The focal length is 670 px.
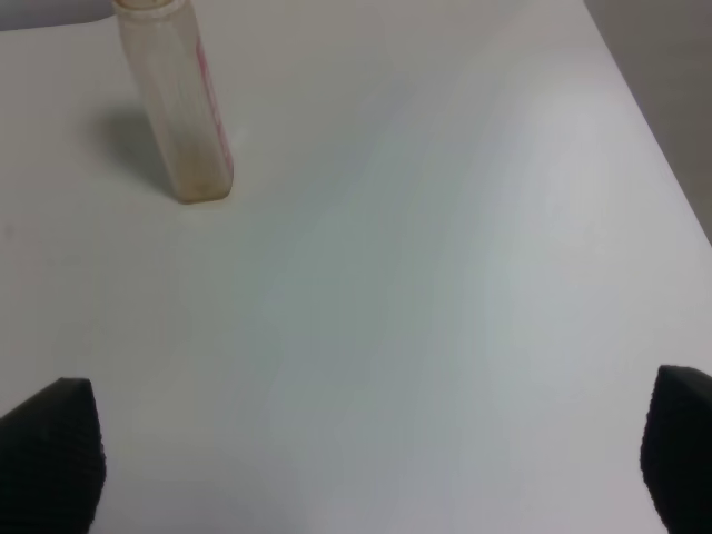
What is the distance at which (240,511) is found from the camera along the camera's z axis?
0.333 meters

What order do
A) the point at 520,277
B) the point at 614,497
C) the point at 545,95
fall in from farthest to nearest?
the point at 545,95, the point at 520,277, the point at 614,497

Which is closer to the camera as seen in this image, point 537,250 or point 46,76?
point 537,250

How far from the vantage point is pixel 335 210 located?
0.458 meters

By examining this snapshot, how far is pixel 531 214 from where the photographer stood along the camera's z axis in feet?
1.482

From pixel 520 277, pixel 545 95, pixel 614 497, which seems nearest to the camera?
pixel 614 497

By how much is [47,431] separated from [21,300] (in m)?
0.353

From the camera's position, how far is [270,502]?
0.336 m

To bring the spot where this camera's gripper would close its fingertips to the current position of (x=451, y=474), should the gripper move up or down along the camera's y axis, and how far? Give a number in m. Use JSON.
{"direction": "down", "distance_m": 0.072}

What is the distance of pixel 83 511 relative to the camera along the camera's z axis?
0.113 meters

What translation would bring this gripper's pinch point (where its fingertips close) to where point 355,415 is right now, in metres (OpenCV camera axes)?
(-0.004, 0.047, 0.244)

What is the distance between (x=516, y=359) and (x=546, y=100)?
239mm

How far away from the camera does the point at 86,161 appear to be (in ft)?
1.621

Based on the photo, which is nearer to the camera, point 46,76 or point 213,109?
point 213,109

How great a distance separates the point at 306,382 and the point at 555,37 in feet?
1.267

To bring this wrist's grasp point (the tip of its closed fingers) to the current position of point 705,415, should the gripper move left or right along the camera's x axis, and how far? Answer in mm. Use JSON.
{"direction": "right", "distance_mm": 49}

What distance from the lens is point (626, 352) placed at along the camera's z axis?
0.383m

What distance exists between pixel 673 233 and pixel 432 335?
0.177 metres

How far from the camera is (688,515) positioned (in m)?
0.108

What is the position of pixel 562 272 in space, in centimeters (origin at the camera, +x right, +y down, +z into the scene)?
(13.0, 0.0, 42.0)

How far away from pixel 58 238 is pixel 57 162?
0.077 m

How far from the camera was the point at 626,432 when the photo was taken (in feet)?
1.158

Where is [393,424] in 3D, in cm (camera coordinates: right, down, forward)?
(2.1, 8.2, 35.9)

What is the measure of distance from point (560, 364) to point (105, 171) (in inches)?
13.33

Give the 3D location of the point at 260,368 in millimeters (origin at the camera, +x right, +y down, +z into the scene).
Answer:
(-53, 56, 383)

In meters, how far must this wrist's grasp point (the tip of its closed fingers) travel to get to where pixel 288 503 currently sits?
0.234
